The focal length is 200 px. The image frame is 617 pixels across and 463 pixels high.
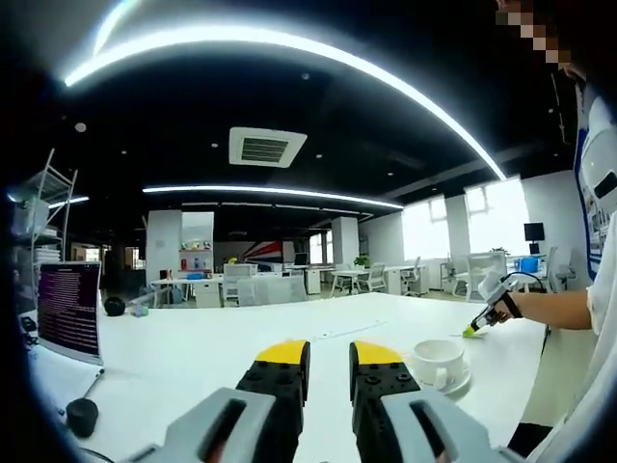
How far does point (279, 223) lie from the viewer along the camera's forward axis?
18.839 feet

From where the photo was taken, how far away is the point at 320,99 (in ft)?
5.668

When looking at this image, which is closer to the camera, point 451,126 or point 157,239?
point 451,126

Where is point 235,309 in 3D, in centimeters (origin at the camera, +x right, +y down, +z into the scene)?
(-47.3, 31.4, 98.9)

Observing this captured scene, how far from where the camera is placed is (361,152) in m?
2.905

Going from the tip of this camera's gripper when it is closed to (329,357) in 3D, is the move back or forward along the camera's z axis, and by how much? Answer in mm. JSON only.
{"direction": "forward", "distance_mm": 331}

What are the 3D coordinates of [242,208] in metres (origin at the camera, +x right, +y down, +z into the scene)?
(-2.297, -1.173, 5.332)

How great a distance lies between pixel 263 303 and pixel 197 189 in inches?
134.53

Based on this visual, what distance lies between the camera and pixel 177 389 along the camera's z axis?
0.800 ft

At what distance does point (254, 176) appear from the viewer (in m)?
3.364

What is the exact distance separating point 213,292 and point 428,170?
14.429 ft

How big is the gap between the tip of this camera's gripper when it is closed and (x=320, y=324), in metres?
0.656

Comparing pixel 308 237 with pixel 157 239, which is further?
pixel 308 237

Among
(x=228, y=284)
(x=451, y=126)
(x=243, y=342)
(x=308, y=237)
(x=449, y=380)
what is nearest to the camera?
(x=449, y=380)

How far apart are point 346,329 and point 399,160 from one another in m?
3.283

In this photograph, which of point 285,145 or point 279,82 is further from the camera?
point 285,145

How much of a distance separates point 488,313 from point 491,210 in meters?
4.538

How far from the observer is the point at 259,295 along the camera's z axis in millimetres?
1196

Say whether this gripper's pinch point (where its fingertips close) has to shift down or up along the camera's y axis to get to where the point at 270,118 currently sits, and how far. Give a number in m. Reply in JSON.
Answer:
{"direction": "up", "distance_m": 1.586}

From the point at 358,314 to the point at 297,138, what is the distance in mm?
2154

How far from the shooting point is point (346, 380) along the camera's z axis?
1.130 ft

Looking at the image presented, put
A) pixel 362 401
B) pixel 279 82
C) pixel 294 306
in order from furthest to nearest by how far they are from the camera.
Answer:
pixel 279 82
pixel 294 306
pixel 362 401

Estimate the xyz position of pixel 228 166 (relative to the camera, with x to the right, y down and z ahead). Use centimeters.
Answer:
(-157.9, -138.2, 287.6)

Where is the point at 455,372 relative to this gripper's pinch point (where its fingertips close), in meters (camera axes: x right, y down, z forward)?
(0.232, 0.163, 0.128)

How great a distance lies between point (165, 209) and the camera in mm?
4148

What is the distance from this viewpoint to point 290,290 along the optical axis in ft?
4.216

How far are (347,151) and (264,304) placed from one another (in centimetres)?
259.7
